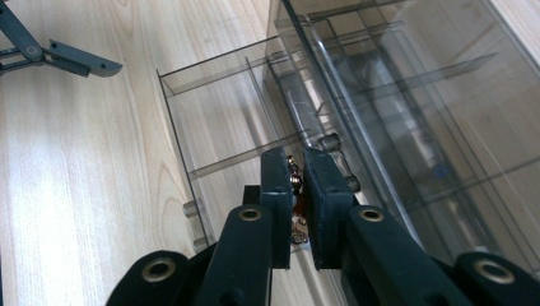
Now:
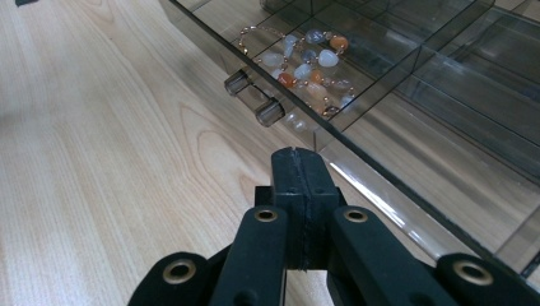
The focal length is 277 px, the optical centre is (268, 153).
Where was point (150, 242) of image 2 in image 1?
[111, 278]
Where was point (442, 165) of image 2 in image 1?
[319, 293]
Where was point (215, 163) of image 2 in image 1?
[171, 231]
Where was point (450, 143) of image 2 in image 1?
[334, 278]
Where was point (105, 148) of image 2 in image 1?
[96, 185]
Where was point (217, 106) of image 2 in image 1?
[189, 177]
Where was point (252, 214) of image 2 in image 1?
on the gripper
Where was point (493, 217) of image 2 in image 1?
out of view
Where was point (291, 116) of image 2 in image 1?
hidden
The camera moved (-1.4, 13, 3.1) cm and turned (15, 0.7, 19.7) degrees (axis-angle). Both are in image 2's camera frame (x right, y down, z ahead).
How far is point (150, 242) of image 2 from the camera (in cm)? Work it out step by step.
Same point in image 1: (111, 278)
Lens distortion: small
Corrected for the turn = (111, 278) rotated by (-15, -0.7, -19.7) degrees = (150, 441)
Shift in y = 441 - 242 = 199 px
Pixels from centre = 441 - 153 = 288 px
Depth = (focal length * move down - pixels from centre * move ahead) / shift = (277 * 13 - 288 * 3.1) / 199 = (3601 - 892.8) / 199 = 2708.2 / 199 = 13.6 cm
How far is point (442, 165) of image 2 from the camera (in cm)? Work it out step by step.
Same point in image 1: (319, 293)
Lens distortion: small
Corrected for the turn = (319, 293) rotated by (-15, -0.7, -19.7) degrees = (390, 366)
Shift in y = 366 - 165 = 201 px
Pixels from centre = 366 - 153 = 213 px
Depth = (focal length * move down - pixels from centre * move ahead) / shift = (277 * 13 - 213 * 3.1) / 201 = (3601 - 660.3) / 201 = 2940.7 / 201 = 14.6 cm
